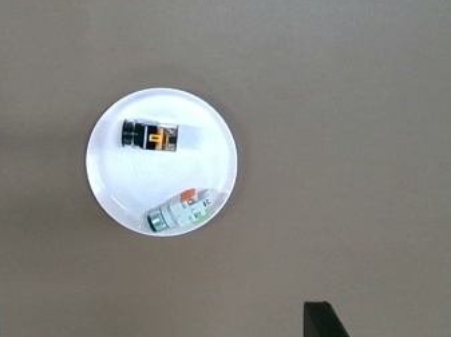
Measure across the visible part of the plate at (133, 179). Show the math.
Actual size ≈ 18.4 cm
Opposite edges: (86, 162), (236, 162)
Apparent size = 236 - 86 = 150 px
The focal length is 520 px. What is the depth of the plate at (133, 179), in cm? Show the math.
Distance = focal length * actual size / apparent size = 520 * 18.4 / 150 = 63.8 cm
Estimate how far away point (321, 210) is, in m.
0.653
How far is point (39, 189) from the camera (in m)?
0.658
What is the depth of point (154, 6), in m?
0.624
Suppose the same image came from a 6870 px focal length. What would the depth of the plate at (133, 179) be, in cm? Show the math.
Distance = focal length * actual size / apparent size = 6870 * 18.4 / 150 = 842.7 cm
